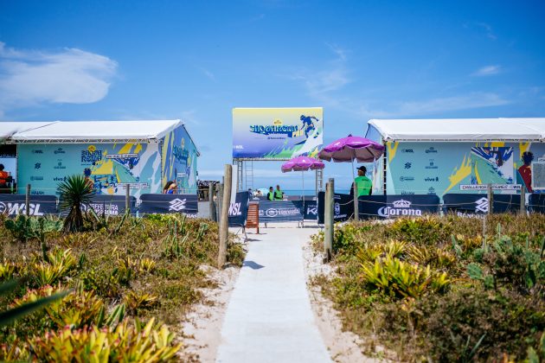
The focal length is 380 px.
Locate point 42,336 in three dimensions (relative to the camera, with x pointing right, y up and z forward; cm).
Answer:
(-245, -166, 402)

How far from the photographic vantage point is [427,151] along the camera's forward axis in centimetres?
1809

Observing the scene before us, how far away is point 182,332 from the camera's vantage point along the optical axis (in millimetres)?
4871

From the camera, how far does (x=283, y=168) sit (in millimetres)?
20672

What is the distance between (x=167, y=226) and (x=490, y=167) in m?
15.6

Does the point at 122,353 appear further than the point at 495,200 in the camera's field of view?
No

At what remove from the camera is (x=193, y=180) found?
2808cm

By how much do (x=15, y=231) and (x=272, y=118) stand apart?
18045mm

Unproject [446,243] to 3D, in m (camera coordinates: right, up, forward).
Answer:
(3.98, -1.41, 8.60)

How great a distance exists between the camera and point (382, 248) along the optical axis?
7.96 meters

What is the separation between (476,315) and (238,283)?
14.2 ft

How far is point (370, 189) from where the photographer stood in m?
13.6

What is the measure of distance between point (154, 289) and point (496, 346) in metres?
4.84

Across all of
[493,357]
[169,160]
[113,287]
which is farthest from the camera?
[169,160]

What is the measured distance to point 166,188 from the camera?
53.2 ft

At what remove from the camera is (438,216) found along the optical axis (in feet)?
36.1

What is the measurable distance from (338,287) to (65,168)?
17714mm

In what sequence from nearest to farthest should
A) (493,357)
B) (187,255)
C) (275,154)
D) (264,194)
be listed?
(493,357)
(187,255)
(275,154)
(264,194)

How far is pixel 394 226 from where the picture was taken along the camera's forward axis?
9719 millimetres

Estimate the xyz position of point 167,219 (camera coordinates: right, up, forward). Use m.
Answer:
(-3.24, -1.16, 11.60)

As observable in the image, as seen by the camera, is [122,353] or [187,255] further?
[187,255]

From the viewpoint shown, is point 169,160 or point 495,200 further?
point 169,160

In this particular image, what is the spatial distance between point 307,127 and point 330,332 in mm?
20877
